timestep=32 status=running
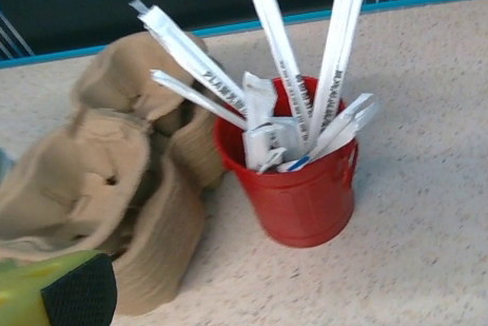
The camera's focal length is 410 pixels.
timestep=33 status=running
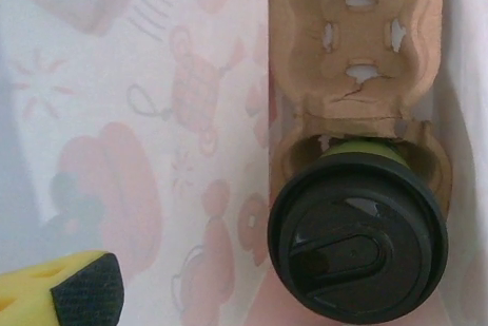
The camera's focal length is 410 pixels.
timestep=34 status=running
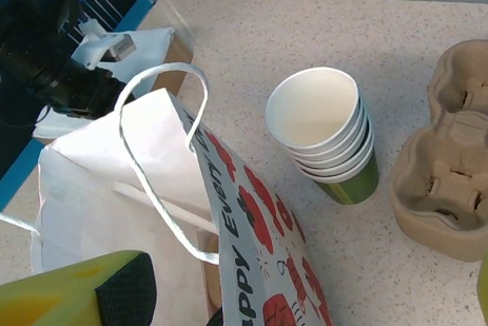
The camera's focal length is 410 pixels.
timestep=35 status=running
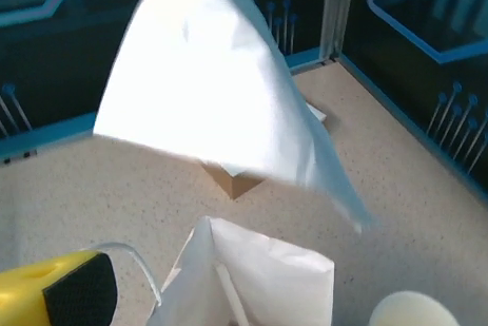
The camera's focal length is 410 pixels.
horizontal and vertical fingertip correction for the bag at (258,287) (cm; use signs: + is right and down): [-4.7, 23.5]
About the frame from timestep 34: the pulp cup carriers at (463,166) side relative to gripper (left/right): right
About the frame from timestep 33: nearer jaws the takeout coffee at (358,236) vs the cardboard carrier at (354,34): takeout coffee
